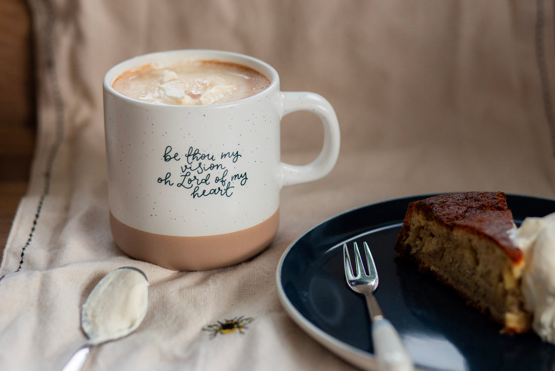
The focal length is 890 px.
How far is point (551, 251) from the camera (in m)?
0.399
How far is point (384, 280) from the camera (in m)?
0.452
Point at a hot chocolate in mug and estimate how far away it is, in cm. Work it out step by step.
Pixel: (203, 164)
Endpoints: (111, 228), (304, 92)
Size in the image = √((304 − 111)² + (228 − 92)²) = 236 px
Physical size ≈ 12.0 cm
Distance from the camera = focal length × physical size ÷ size in the image = 890 × 12.0 ÷ 236 = 45.3 cm
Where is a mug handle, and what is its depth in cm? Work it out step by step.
Pixel: (329, 137)
Endpoints: (311, 93), (312, 179)
Size in the image = √((312 − 311)² + (179 − 93)²) = 86 px
Physical size ≈ 4.7 cm
Distance from the camera = focal length × physical size ÷ size in the image = 890 × 4.7 ÷ 86 = 48.6 cm
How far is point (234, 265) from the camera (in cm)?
47.8
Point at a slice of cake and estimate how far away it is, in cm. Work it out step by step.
Pixel: (469, 252)
Endpoints: (422, 199), (530, 321)
Size in the image = √((530 − 422)² + (321 − 199)²) = 163 px
Physical size ≈ 7.9 cm
Distance from the camera = focal length × physical size ÷ size in the image = 890 × 7.9 ÷ 163 = 43.1 cm
